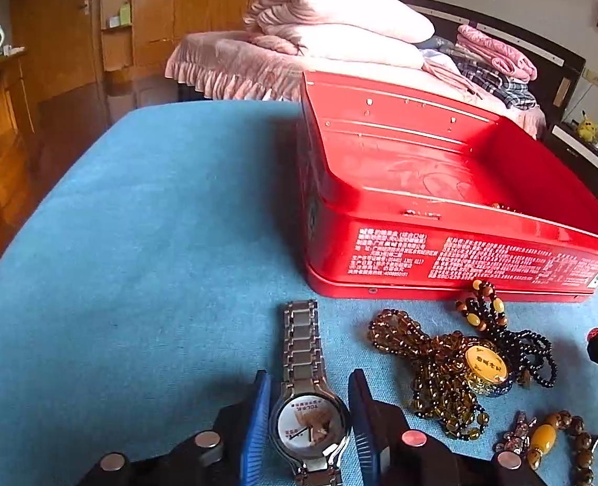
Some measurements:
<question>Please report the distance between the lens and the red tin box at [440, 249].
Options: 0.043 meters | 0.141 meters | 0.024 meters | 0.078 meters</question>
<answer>0.141 meters</answer>
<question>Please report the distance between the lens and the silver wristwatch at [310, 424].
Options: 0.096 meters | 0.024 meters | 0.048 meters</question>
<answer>0.096 meters</answer>
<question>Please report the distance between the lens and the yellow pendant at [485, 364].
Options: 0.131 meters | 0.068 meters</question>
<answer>0.131 meters</answer>
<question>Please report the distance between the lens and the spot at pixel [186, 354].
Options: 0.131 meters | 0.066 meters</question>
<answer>0.131 meters</answer>
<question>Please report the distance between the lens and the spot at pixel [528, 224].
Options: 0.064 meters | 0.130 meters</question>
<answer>0.130 meters</answer>
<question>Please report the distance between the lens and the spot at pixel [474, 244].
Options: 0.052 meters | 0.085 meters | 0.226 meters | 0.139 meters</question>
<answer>0.139 meters</answer>
